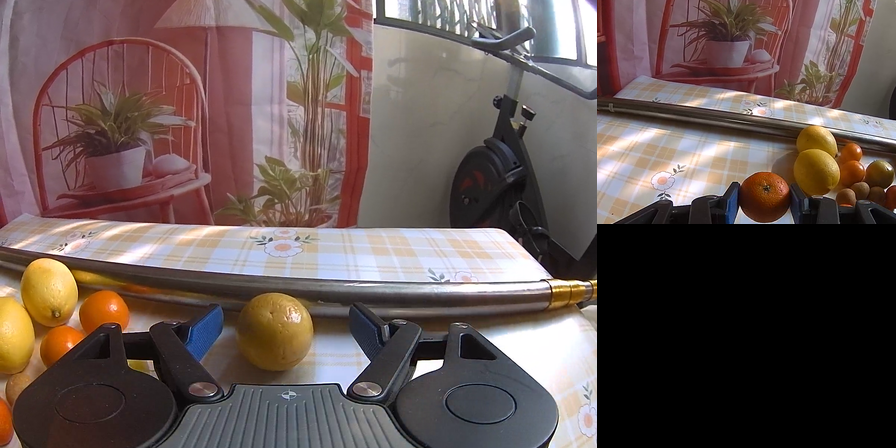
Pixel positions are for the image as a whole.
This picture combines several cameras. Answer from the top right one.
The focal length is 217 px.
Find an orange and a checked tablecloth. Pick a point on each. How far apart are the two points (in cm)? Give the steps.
Orange: pixel (765, 196), depth ~ 13.0 cm
Checked tablecloth: pixel (623, 149), depth ~ 27.6 cm
Gap across the image ~ 21.2 cm
Depth gap = 27.6 - 13.0 = 14.6 cm
Straight-line distance = sqrt(gap across the image**2 + depth gap**2) = sqrt(21.2**2 + 14.6**2) = 25.7 cm
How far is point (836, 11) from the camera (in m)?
0.712
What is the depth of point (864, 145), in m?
0.360
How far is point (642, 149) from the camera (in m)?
0.284
